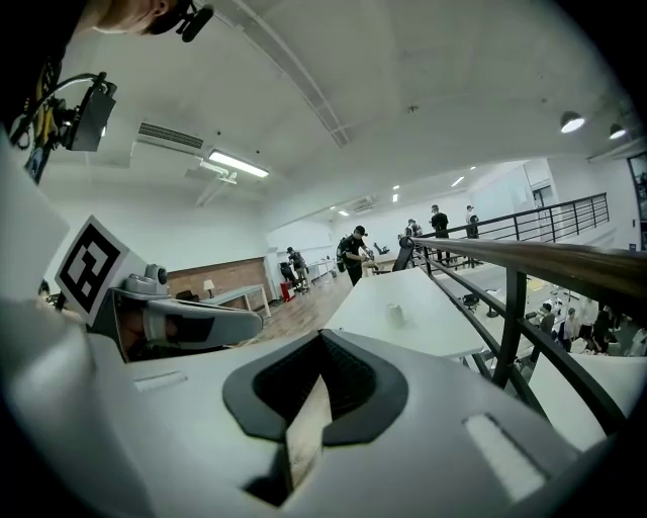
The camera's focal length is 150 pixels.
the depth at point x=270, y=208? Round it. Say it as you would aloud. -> Four hundred nineteen centimetres.
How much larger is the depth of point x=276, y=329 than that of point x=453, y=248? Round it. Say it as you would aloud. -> One hundred ninety-one centimetres.
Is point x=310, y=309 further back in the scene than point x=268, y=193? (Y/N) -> N.
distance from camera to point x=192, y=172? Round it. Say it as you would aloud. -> Two hundred twenty-three centimetres.
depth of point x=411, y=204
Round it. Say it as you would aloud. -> Five hundred fifty-seven centimetres.
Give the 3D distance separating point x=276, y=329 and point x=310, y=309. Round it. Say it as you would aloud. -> Ninety-six centimetres.
